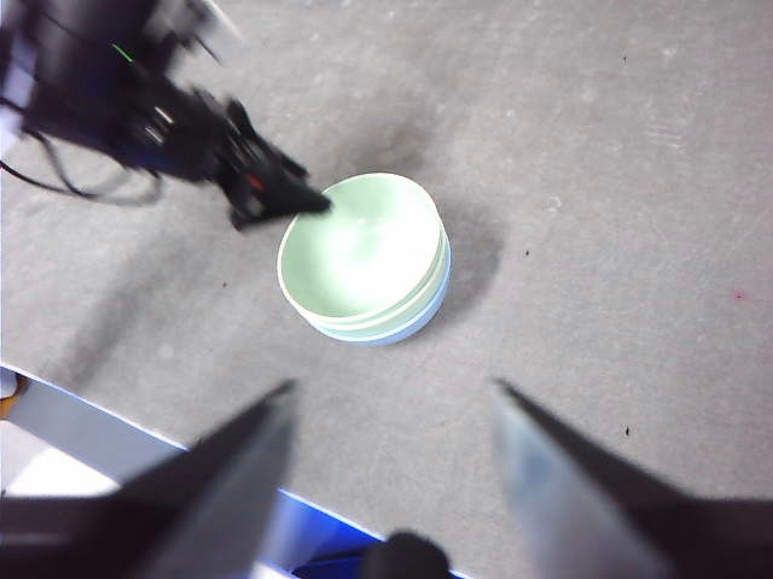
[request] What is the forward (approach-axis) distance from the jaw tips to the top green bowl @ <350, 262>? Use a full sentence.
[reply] The along-axis distance from the fingertips to the top green bowl @ <350, 262> works out to 0.341 m.
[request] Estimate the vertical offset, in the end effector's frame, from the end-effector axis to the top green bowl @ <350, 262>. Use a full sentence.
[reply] In the tool frame, the vertical correction needed to align with the top green bowl @ <350, 262> is 0.080 m down.
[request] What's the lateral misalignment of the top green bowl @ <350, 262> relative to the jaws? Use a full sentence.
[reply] Seen from the wrist camera, the top green bowl @ <350, 262> is offset from the fingertips by 0.039 m left.
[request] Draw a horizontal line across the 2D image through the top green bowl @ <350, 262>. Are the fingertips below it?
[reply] Yes.
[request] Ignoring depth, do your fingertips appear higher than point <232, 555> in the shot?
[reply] Yes.
